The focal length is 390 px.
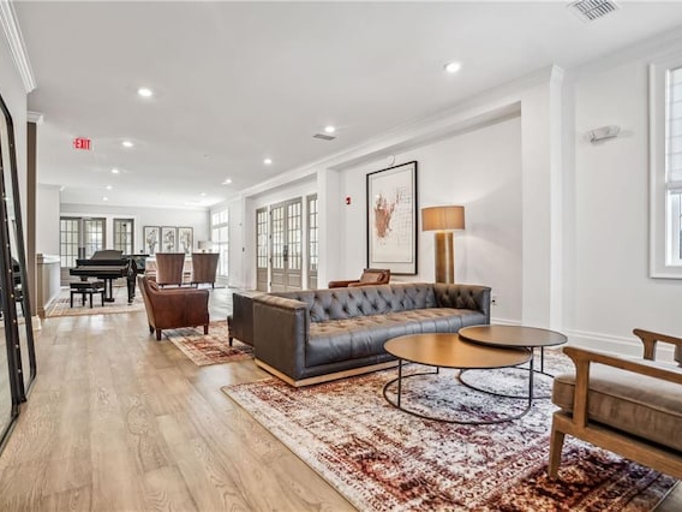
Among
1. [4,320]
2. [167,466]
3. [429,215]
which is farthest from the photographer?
[429,215]

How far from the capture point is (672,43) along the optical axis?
3470 mm

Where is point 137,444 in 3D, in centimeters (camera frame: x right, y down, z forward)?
(-110, 102, 209)

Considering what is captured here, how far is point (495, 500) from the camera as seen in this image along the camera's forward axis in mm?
1633

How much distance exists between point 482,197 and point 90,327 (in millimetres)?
5548

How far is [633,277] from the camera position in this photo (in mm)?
3706

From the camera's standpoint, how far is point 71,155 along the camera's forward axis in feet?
23.2

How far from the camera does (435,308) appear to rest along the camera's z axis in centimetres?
447

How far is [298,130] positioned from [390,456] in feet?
15.9

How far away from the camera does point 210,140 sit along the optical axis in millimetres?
6164

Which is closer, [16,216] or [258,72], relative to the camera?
[16,216]

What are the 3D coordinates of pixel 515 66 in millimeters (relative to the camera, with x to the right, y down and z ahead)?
(1742, -1891, 3971)

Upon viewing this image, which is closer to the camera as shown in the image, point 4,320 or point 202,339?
point 4,320

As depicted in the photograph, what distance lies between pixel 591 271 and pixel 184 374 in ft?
13.1

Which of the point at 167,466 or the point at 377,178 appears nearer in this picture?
the point at 167,466

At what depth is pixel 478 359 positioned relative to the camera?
244cm

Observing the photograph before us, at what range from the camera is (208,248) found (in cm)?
1419

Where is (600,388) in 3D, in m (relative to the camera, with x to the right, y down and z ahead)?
(1.08, 0.55, 1.67)

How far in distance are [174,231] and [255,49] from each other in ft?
38.2

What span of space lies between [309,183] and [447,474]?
24.3ft

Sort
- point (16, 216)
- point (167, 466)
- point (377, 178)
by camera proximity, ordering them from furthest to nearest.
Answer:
point (377, 178)
point (16, 216)
point (167, 466)

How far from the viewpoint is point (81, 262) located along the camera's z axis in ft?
26.1

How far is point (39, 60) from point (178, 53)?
52.8 inches
